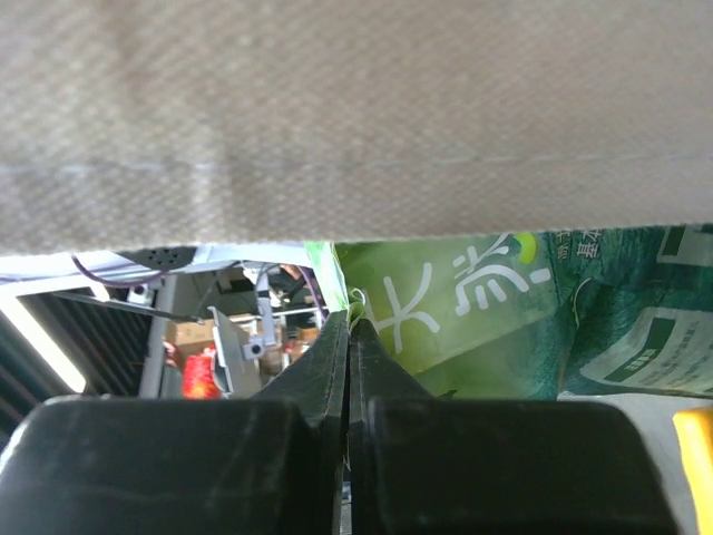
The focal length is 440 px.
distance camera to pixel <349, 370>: 10.2 cm
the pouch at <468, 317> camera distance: 12.9 cm
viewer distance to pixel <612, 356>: 16.1 cm
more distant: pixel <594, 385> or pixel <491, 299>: pixel <594, 385>
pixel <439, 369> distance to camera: 12.9 cm
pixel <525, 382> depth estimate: 13.6 cm
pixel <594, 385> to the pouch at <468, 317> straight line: 8.3 cm
